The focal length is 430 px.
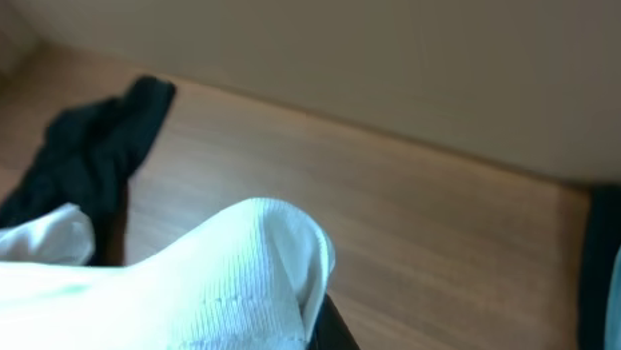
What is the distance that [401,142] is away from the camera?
61.2cm

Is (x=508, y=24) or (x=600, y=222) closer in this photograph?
(x=508, y=24)

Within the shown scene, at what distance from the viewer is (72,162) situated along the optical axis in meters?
0.68

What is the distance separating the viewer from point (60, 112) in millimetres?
757

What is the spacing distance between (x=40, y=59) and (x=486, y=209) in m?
0.89

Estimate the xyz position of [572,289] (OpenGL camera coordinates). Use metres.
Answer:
(0.286, -0.124, -0.482)

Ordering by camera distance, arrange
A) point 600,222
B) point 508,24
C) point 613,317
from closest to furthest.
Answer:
point 508,24 < point 613,317 < point 600,222

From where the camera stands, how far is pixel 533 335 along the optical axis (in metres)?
0.47

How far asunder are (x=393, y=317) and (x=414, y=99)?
0.25 m

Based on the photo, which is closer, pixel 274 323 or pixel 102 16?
pixel 274 323

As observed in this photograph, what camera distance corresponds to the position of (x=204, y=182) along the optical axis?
644mm

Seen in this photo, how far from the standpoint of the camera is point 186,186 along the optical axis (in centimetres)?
64.7

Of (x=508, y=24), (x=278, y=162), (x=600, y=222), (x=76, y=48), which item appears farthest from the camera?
(x=76, y=48)

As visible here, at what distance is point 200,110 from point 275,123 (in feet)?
0.46

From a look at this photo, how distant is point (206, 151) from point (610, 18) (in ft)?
1.74

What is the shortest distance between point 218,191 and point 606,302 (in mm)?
481

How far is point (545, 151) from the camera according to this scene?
0.50m

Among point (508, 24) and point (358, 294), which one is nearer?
point (508, 24)

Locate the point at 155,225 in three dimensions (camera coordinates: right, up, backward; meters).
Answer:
(-0.224, -0.072, -0.625)

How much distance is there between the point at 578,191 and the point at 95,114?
0.71 m

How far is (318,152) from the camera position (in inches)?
24.80

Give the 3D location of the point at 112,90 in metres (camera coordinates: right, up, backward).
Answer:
(-0.365, 0.157, -0.781)

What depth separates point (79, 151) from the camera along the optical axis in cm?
68.5
